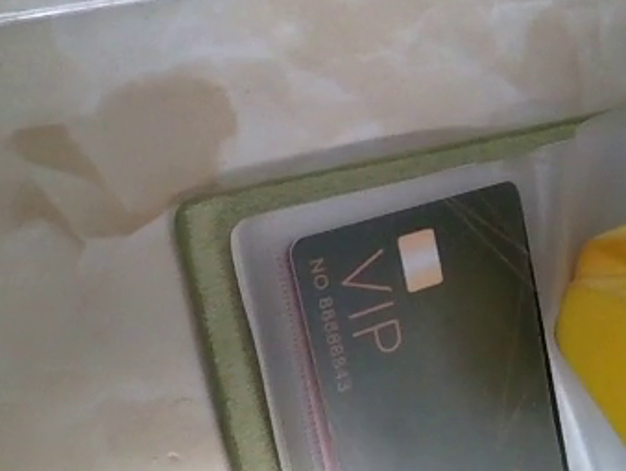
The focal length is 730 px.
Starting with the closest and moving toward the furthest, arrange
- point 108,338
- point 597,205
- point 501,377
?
point 108,338 < point 501,377 < point 597,205

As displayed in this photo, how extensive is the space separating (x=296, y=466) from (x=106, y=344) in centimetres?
4.1

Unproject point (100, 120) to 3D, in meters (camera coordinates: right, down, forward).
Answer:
(-0.037, -0.020, 0.126)

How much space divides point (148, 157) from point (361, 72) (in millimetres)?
49

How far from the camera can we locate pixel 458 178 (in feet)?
0.491

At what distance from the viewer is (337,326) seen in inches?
5.29

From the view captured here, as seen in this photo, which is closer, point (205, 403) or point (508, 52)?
point (205, 403)

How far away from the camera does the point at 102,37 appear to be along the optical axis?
0.126m

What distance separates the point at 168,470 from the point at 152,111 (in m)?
0.064

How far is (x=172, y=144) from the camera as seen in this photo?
0.432 ft

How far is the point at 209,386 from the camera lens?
0.440 ft

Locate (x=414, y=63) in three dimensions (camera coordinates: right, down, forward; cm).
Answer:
(2.2, -3.7, 15.9)

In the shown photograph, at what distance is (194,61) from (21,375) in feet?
0.206

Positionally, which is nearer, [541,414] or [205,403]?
[205,403]

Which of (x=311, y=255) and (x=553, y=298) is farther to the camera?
(x=553, y=298)

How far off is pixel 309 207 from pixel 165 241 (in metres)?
0.027

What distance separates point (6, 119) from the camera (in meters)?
0.118

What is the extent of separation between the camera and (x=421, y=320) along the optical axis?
0.141m

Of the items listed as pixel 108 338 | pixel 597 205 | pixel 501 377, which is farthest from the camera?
pixel 597 205

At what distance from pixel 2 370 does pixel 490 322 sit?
0.092m

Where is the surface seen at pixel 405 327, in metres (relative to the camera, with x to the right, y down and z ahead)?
(0.018, 0.018, 0.140)

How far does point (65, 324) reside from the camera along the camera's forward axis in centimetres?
12.2

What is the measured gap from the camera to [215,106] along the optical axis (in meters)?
0.136
